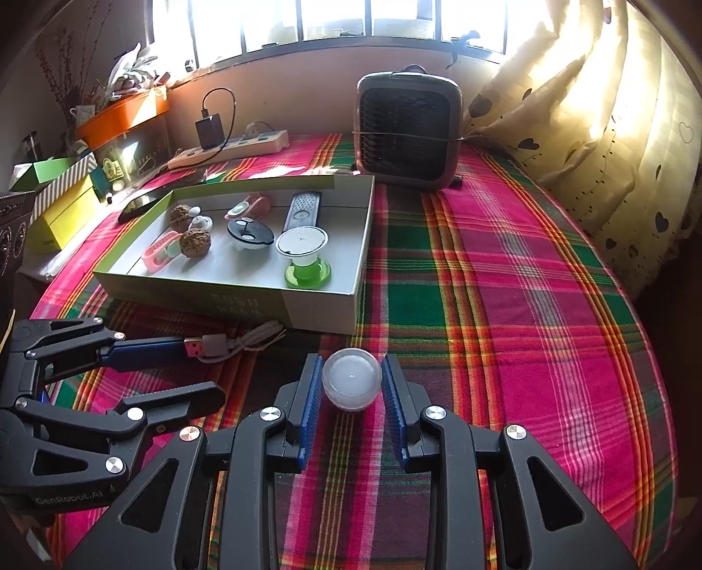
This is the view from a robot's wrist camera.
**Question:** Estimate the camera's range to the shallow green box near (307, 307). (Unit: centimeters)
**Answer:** It's 14.1cm away.

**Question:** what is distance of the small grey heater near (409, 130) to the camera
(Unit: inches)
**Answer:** About 9.1in.

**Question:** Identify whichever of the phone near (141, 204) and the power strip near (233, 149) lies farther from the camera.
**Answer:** The power strip is further away.

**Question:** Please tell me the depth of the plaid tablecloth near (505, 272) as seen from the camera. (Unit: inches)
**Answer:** Its depth is about 7.4in.

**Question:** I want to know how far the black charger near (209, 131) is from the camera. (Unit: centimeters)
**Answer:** Its depth is about 39.4cm.

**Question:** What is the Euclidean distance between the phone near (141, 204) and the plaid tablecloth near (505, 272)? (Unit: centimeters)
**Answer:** 47.2cm

